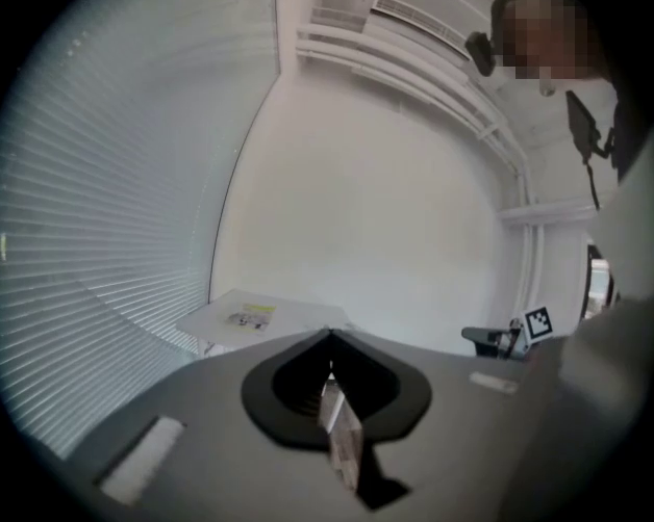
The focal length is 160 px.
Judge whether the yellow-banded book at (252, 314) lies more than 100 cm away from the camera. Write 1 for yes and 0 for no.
0
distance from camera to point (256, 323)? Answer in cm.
62.2 cm
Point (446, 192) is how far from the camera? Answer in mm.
1105 mm
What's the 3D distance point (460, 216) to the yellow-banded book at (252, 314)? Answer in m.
1.737 m
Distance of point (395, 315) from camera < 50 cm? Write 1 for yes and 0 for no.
0
